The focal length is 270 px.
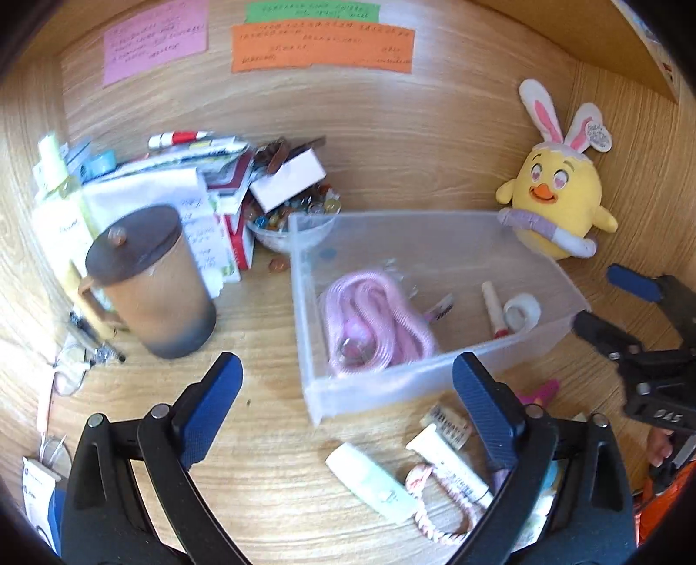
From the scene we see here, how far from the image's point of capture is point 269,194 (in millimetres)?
251

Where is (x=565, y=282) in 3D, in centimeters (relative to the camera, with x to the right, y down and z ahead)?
(21.6, 0.1, 20.1)

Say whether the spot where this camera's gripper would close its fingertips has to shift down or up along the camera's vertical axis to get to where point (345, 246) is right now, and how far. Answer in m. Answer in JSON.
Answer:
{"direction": "up", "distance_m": 0.071}

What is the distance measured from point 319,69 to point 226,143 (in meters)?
0.15

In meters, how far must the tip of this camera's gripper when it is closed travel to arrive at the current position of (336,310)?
0.08

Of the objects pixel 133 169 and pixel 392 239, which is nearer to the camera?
pixel 133 169

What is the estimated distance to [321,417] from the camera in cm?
17.8

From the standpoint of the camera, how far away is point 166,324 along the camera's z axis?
172 millimetres

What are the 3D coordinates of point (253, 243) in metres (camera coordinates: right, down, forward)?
(-0.111, -0.045, 0.300)

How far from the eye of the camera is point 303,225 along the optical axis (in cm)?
24.2

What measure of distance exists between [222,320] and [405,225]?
0.20m

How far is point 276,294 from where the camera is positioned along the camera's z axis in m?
0.27

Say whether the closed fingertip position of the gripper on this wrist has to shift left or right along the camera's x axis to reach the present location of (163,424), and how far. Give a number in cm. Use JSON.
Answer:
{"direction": "left", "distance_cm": 5.4}

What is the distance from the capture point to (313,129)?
0.926ft

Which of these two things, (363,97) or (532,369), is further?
(363,97)

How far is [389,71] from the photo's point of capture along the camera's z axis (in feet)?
0.80

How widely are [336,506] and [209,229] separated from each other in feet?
0.83

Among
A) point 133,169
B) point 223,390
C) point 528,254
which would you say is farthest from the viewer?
point 528,254

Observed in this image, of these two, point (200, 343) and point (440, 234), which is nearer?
point (200, 343)

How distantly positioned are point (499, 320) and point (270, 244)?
0.827 ft

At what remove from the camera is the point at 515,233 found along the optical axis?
0.880 ft

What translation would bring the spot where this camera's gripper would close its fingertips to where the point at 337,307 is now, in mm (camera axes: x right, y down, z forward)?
(-8, -14, 85)

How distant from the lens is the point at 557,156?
0.26m

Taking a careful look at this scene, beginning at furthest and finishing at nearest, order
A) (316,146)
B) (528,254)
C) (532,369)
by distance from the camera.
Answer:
1. (316,146)
2. (528,254)
3. (532,369)

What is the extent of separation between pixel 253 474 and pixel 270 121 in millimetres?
347

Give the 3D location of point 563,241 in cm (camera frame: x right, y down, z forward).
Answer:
(27.9, -5.2, 26.0)

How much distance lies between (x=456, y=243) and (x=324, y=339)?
194mm
